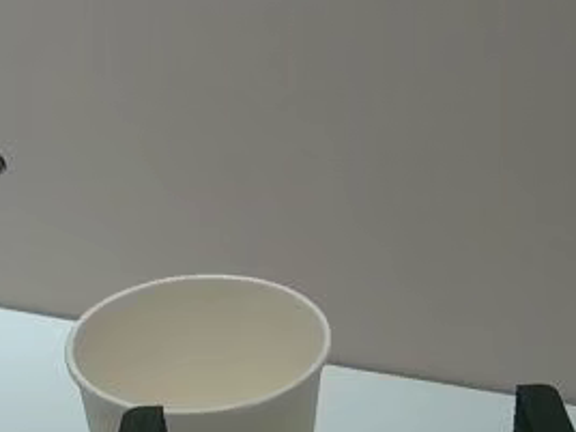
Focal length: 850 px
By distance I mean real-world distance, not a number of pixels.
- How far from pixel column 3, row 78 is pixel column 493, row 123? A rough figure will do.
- Around 27 centimeters, point to point.
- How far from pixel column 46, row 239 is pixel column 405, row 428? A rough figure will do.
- Around 24 centimeters, point to point.
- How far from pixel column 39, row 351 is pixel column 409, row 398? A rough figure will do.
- Around 21 centimeters, point to point.
